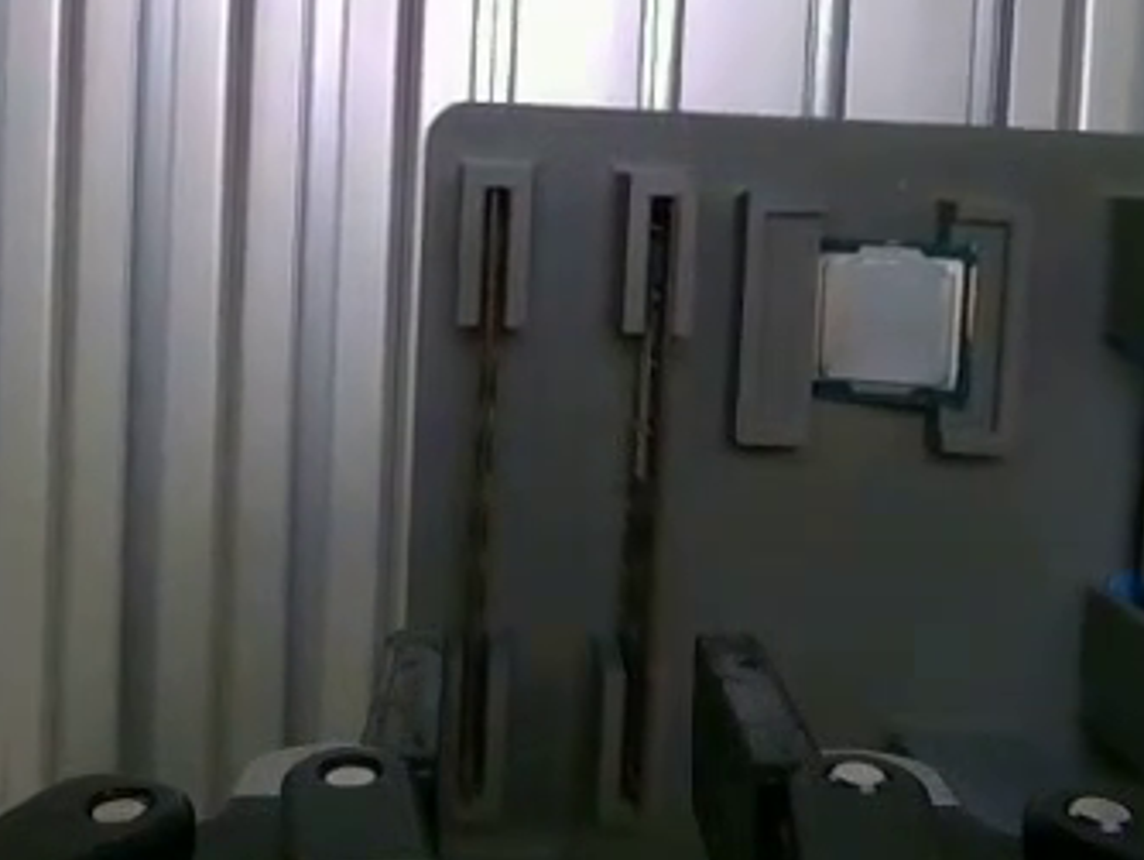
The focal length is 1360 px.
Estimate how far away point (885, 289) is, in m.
0.305
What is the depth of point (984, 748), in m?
0.313
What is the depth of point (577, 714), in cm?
31.6
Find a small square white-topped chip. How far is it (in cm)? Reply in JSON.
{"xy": [892, 299], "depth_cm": 30.5}
